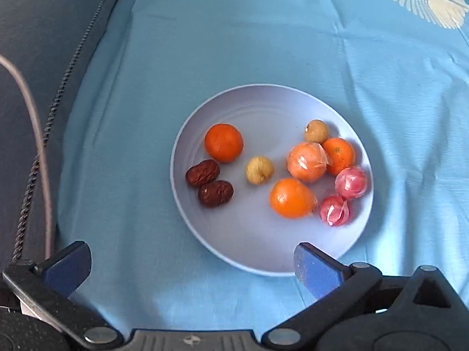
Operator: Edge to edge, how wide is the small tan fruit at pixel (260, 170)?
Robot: Something like 1.0 inches.
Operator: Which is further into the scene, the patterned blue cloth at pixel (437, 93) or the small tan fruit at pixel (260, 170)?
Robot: I think the patterned blue cloth.
